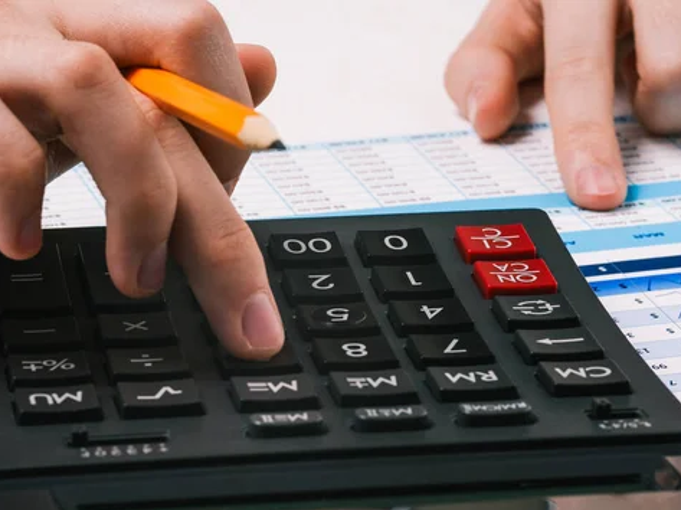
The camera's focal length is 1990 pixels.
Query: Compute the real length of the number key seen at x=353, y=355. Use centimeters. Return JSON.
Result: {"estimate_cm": 2}
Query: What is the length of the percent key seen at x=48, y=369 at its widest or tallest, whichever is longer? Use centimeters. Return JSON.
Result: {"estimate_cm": 2}
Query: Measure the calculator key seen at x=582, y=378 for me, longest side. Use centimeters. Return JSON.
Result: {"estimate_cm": 2}
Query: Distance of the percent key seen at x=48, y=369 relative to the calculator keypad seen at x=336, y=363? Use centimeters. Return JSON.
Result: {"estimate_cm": 7}
